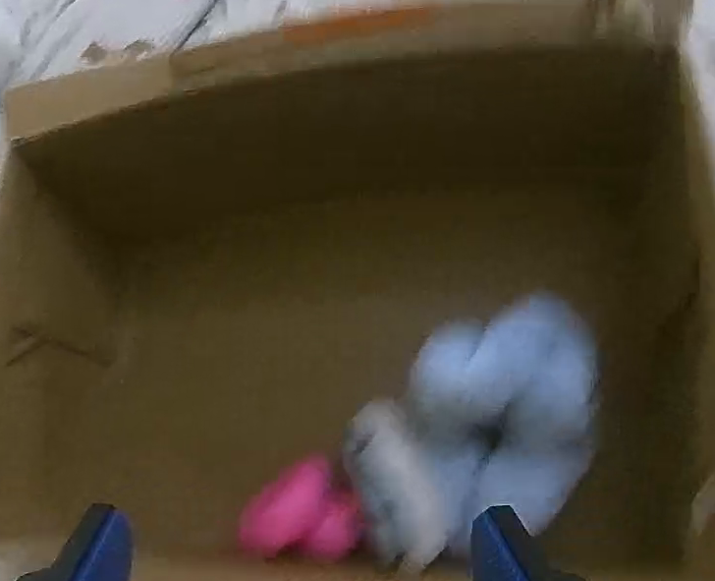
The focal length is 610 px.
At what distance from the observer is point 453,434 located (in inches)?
8.98

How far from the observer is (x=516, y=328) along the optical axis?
211mm

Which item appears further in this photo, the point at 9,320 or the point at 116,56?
the point at 116,56

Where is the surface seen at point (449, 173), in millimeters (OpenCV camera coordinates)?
(44, -56, 282)

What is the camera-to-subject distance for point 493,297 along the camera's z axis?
27.1 cm

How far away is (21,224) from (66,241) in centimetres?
3.2

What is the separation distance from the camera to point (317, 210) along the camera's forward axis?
0.308m

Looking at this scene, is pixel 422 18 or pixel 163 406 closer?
pixel 163 406

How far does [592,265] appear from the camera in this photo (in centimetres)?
26.3

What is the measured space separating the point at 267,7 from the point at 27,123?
46.7 cm

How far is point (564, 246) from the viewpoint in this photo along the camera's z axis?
0.269 metres

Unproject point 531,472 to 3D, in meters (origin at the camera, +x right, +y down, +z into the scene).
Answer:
(0.068, 0.068, 0.218)

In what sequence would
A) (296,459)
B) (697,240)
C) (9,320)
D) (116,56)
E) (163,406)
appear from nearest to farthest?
(697,240), (9,320), (296,459), (163,406), (116,56)

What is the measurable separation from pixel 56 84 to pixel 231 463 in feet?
0.718

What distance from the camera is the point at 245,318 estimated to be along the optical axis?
0.302m

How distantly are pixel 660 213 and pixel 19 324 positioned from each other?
0.922ft

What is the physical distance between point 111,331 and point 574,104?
0.254 metres

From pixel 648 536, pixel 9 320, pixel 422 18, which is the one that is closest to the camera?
pixel 648 536

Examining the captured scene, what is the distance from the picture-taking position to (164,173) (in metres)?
0.281

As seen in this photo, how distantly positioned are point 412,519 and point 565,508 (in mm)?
68

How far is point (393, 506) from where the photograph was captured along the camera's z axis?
215 millimetres

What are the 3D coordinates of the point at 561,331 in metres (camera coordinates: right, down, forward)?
(0.076, 0.014, 0.217)

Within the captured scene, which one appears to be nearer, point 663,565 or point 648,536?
point 663,565
